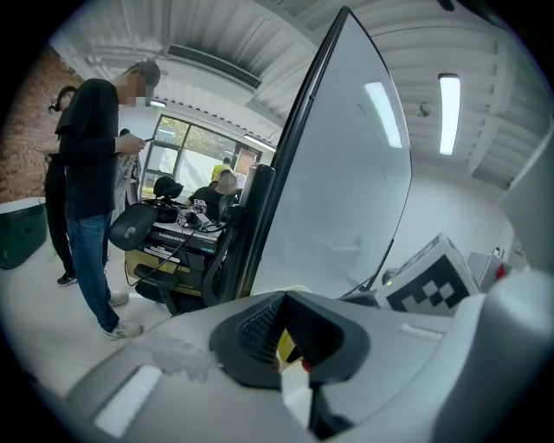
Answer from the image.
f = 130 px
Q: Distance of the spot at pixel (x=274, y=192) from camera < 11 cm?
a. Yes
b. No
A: b.
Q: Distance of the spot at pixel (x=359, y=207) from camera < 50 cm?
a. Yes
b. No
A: a.
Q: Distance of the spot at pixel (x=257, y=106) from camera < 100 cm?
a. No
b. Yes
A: a.
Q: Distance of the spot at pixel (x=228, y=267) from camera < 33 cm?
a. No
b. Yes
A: b.
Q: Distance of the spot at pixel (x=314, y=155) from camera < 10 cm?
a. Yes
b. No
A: b.
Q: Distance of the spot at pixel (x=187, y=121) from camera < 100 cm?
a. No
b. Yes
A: a.
